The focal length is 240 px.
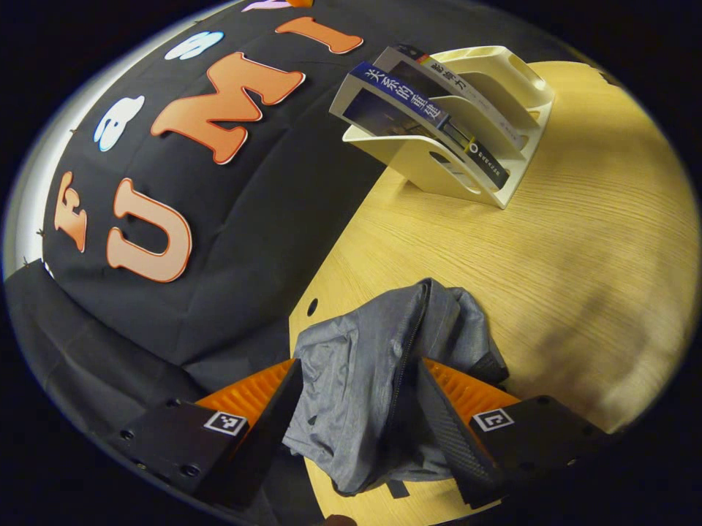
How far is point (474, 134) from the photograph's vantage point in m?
0.225

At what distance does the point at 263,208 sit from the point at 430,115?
518mm

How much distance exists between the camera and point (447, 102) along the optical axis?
7.35 inches

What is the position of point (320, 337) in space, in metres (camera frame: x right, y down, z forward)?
(-0.056, 0.154, 0.405)

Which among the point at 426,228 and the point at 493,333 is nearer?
the point at 493,333

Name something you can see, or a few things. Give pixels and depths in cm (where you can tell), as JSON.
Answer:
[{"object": "cream bookshelf", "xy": [436, 174], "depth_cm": 27.9}, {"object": "wooden table", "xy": [579, 241]}, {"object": "grey schoolbag", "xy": [360, 387]}, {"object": "blue-spined book", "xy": [404, 92]}, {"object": "grey-spined book", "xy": [462, 84]}]

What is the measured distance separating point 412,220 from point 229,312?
0.672 m

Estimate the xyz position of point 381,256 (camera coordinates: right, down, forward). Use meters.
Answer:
(0.058, -0.015, 0.442)

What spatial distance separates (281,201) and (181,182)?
301 mm

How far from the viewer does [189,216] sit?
1.722 ft

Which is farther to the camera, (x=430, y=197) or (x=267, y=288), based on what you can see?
(x=267, y=288)

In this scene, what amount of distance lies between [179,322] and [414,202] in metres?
0.868

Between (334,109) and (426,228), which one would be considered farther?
(426,228)

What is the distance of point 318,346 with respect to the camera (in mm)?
385

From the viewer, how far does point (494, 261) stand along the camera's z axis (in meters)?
0.224

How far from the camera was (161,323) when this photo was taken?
0.632 m

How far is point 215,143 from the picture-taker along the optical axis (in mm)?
452

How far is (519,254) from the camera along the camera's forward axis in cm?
19.8
